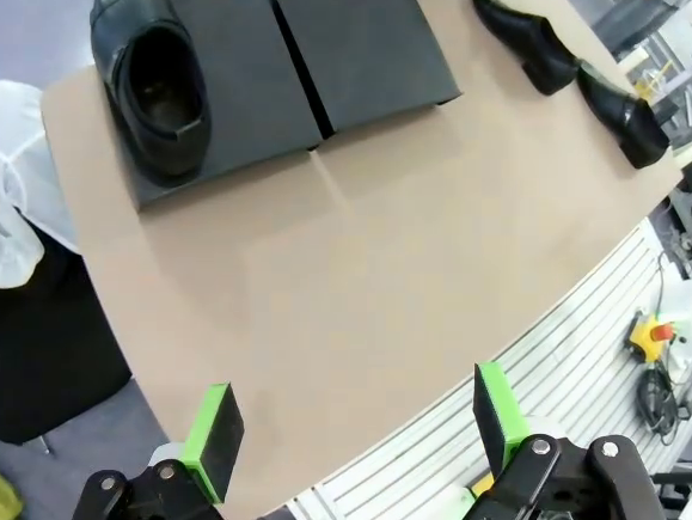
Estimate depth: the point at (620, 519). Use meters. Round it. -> approximately 0.07 m
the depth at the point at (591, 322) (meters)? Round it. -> approximately 0.78 m
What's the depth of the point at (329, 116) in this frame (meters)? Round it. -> approximately 0.49 m
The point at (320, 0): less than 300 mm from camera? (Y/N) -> N
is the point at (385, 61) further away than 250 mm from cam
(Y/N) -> Y
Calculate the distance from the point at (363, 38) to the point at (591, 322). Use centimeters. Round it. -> approximately 69 cm
